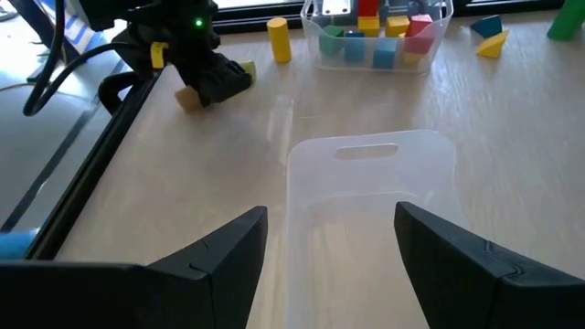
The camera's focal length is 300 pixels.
1. Along the viewing direction, how far away is pixel (175, 93)?
The camera is 42.5 cm from pixel (175, 93).
2. quick check: pixel (335, 251) or the yellow cylinder at (279, 39) closer to cam?
Pixel (335, 251) is the nearer one.
3. Tell me the distance between the camera and pixel (6, 122).
198.8 cm or so.
4. is pixel (441, 243) nearer to camera compared to pixel (561, 29)
Reply YES or NO.
YES
5. Tell me the distance from the viewpoint to pixel (147, 61).
Maybe 33.3 cm.
